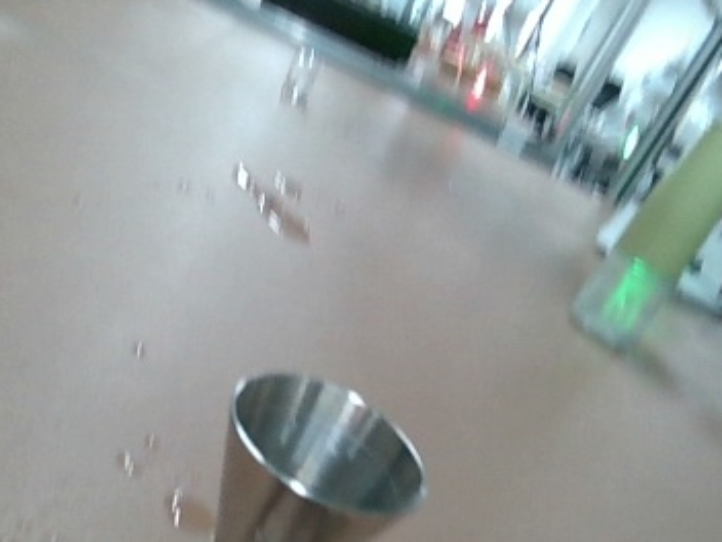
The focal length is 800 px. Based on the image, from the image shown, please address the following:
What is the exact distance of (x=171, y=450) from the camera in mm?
336

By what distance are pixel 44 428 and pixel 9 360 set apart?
0.047 m

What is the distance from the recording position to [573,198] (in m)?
1.710

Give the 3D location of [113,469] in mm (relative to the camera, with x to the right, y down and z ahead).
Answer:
(-100, 80, 308)

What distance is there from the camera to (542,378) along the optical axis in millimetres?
645

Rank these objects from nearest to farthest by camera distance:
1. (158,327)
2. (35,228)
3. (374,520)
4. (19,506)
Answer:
(374,520) < (19,506) < (158,327) < (35,228)

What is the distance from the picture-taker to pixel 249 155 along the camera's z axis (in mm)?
840

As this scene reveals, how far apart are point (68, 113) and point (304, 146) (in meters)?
0.358

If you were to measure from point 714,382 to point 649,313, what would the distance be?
135 millimetres

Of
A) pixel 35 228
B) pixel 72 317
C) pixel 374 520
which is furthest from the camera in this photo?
pixel 35 228

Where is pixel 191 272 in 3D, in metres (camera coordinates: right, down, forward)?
(-0.110, 0.001, 0.512)

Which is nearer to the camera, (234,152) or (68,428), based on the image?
(68,428)

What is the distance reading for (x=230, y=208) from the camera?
65.8 centimetres

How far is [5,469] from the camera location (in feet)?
0.916

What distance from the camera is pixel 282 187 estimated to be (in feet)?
2.568

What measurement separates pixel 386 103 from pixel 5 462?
1458 millimetres

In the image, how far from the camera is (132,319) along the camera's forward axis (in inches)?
16.61

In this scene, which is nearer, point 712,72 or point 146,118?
point 146,118

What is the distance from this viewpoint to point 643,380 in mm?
764

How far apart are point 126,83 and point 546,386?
55.1 cm

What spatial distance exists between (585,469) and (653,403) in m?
0.219

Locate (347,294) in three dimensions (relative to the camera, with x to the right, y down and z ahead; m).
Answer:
(-0.011, 0.018, 0.608)

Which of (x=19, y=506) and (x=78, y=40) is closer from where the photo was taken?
(x=19, y=506)
